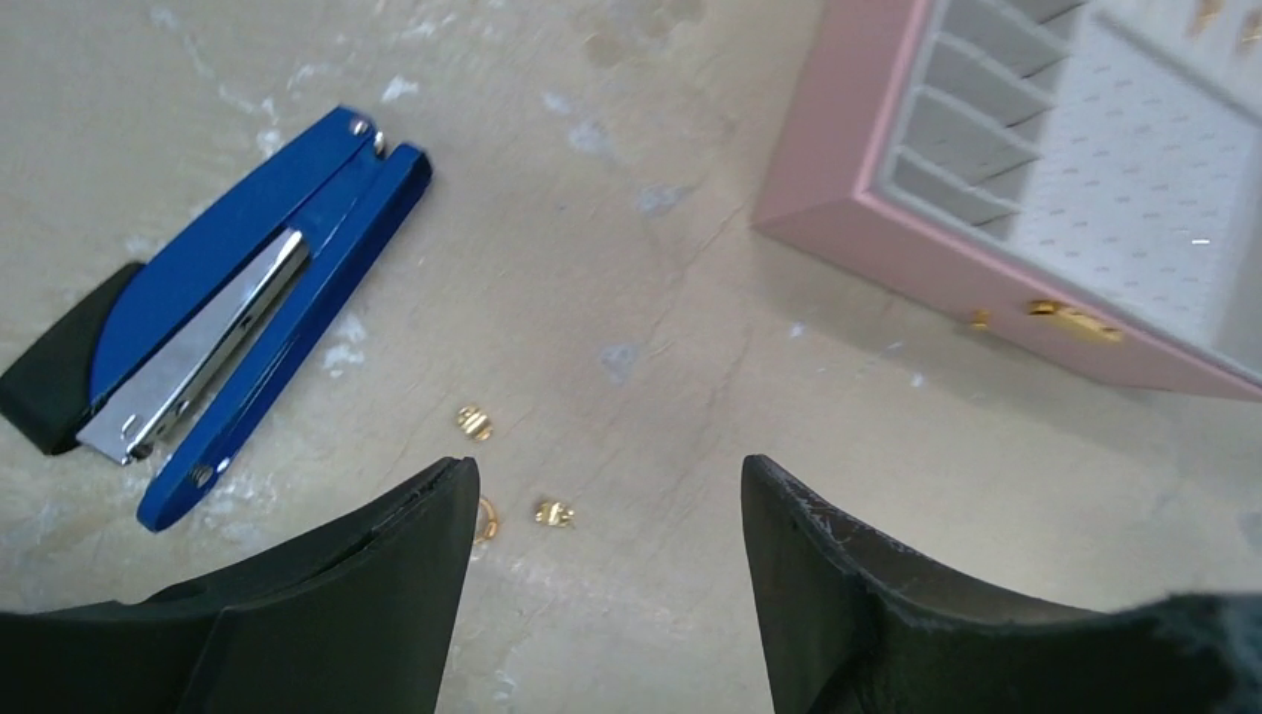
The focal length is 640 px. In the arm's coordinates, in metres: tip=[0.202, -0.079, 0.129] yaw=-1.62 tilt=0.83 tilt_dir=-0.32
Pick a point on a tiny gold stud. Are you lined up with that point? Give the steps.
Tiny gold stud: pixel (471, 420)
Going straight down, the gripper lands at: (537, 412)
Error right in the picture: about -0.027 m
Error up in the picture: about -0.002 m
Picture right, in the arm's axes = (cos(yaw), sin(yaw)) = (cos(-1.62), sin(-1.62)) = (-0.049, -0.999)
Picture up, in the arm's axes = (-sin(yaw), cos(yaw)) = (0.999, -0.049)
Move = error right * picture right + error up * picture up = -0.027 * (-0.049, -0.999) + (-0.002) * (0.999, -0.049) = (-0.001, 0.027) m
Target = tip + move = (0.202, -0.079) + (-0.001, 0.027) = (0.201, -0.052) m
Distance to move = sqrt((-0.001)^2 + 0.027^2) = 0.027 m
Lined up (within 0.02 m)? 0.027 >= 0.02, so no
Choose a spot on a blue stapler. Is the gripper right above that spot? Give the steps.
Blue stapler: pixel (103, 386)
Going straight down, the gripper lands at: (537, 412)
Error right in the picture: about -0.139 m
Error up in the picture: about 0.015 m
Picture right, in the arm's axes = (cos(yaw), sin(yaw)) = (cos(-1.62), sin(-1.62)) = (-0.049, -0.999)
Picture up, in the arm's axes = (-sin(yaw), cos(yaw)) = (0.999, -0.049)
Move = error right * picture right + error up * picture up = -0.139 * (-0.049, -0.999) + 0.015 * (0.999, -0.049) = (0.022, 0.138) m
Target = tip + move = (0.202, -0.079) + (0.022, 0.138) = (0.224, 0.059) m
Distance to move = sqrt(0.022^2 + 0.138^2) = 0.140 m
Lined up (within 0.02 m)? 0.140 >= 0.02, so no
